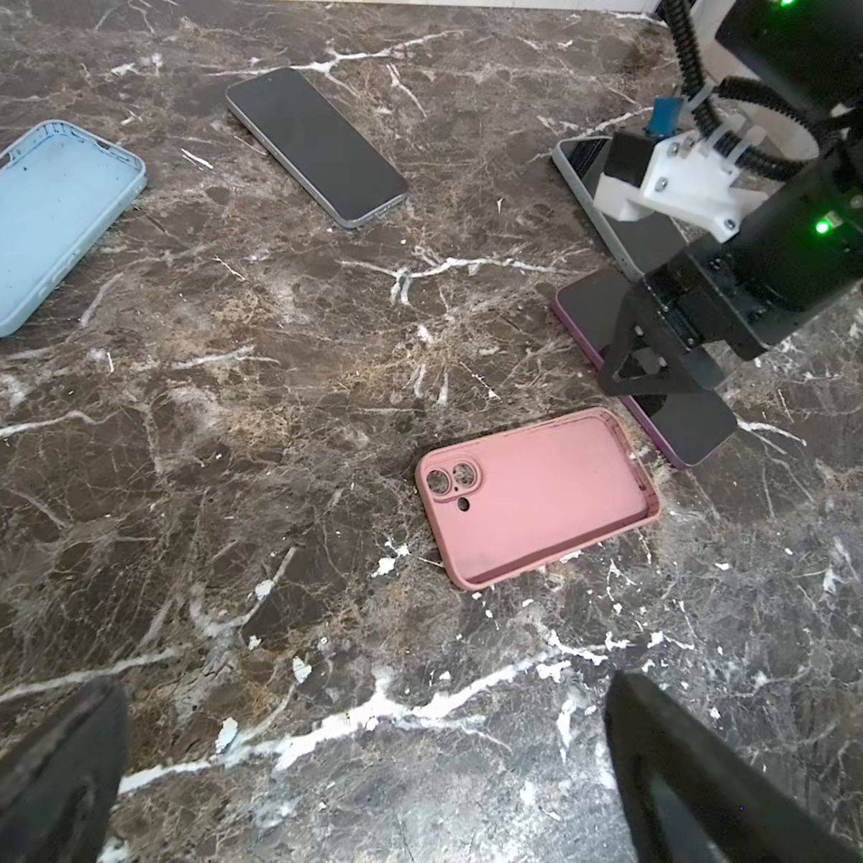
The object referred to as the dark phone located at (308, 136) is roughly 15.1 cm long.
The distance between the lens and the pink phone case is 29.1 cm.
